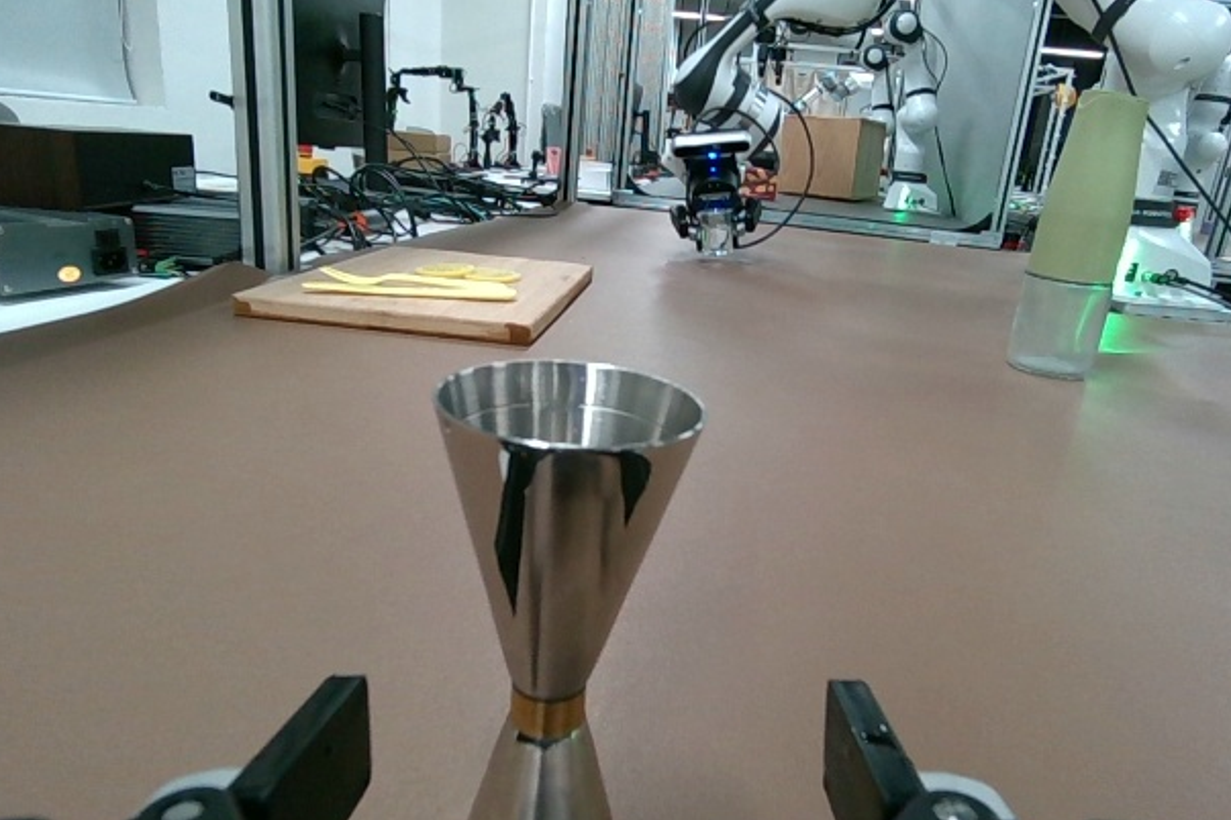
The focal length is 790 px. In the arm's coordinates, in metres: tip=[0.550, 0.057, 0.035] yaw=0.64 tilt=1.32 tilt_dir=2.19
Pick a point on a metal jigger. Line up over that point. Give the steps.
Metal jigger: pixel (568, 453)
Where the gripper would land: (598, 728)
Error right in the picture ≈ -0.006 m
Error up in the picture ≈ -0.027 m, after correcting for the viewing angle (in raw pixels, the point is above the landing spot)
Picture right, in the arm's axes = (cos(yaw), sin(yaw)) = (cos(0.64), sin(0.64)) = (0.802, 0.597)
Picture up, in the arm's axes = (-sin(yaw), cos(yaw)) = (-0.597, 0.802)
Move = error right * picture right + error up * picture up = -0.006 * (0.802, 0.597) + (-0.027) * (-0.597, 0.802) = (0.011, -0.025) m
Target = tip + move = (0.550, 0.057) + (0.011, -0.025) = (0.561, 0.032) m
Distance to move = sqrt(0.011^2 + (-0.025)^2) = 0.027 m
Lined up to begin with (within 0.02 m)? 0.027 >= 0.02, so no
